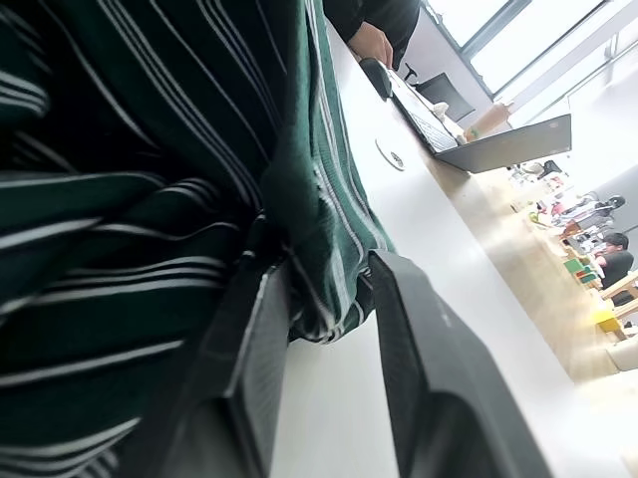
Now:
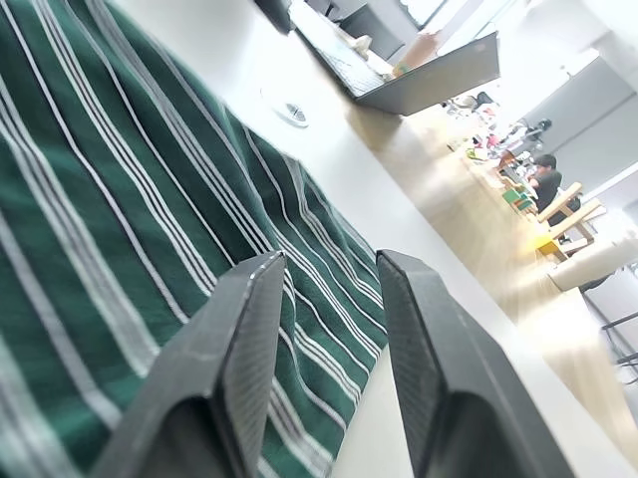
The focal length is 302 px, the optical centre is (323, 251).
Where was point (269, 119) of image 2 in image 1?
[380, 162]
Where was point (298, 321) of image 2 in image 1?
hidden
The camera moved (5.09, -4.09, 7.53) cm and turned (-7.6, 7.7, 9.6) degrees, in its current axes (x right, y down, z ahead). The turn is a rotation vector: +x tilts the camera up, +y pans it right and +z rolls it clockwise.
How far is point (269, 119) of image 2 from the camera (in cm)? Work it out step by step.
In image 1: (380, 162)
Lens distortion: small
Without the rotation = (380, 162) rotated by (7.6, -7.7, -9.6) degrees = (321, 113)
Disparity in x = 321 - 269 = 52 px
Pixels from centre = 321 - 323 = -2 px
Depth = (focal length · move right - pixels from centre · move ahead) / disparity = (302 · 5.09 - (-2) · 7.53) / 52 = (1537.18 - (-15.06)) / 52 = 1552.24 / 52 = 29.9 cm
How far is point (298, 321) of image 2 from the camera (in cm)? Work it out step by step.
In image 1: hidden, so can't triangulate
Depth ≈ 16.9 cm
